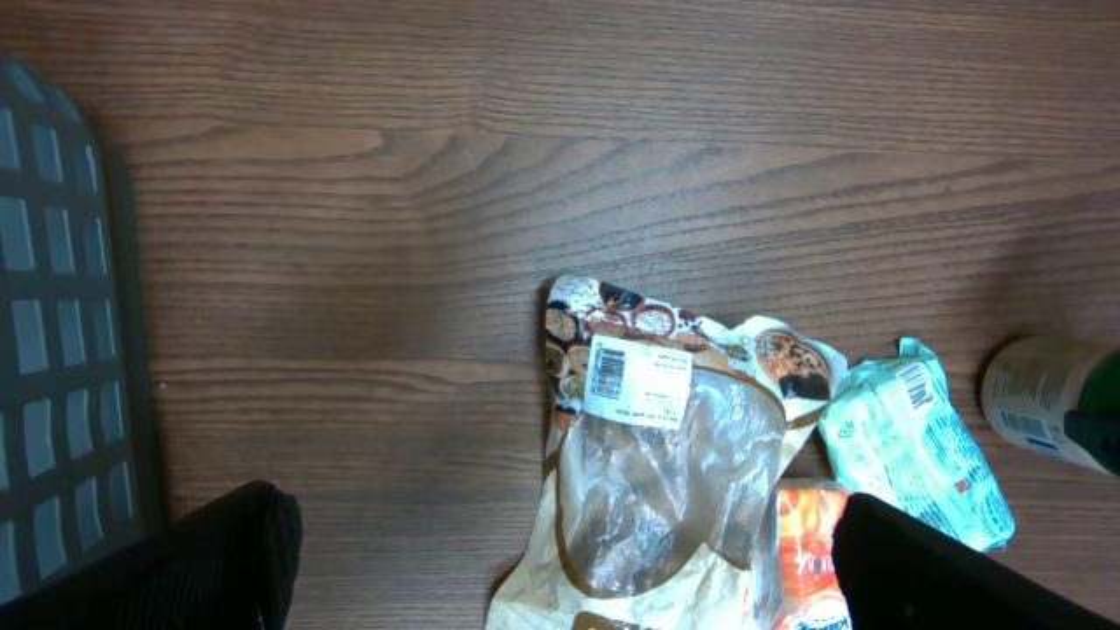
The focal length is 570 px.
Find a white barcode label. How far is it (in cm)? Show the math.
Pixel: (639, 373)
Edges: (589, 374), (689, 393)
Size in the image = sqrt((689 - 589)**2 + (393 - 374)**2) = 102 px
Actual size ~ 4.8 cm
Depth = focal length * actual size / size in the image = 570 * 4.8 / 102 = 26.8 cm
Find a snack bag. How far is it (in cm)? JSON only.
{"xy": [903, 452], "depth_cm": 31.3}
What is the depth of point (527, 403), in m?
0.313
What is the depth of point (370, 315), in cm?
30.3
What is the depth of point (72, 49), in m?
0.284
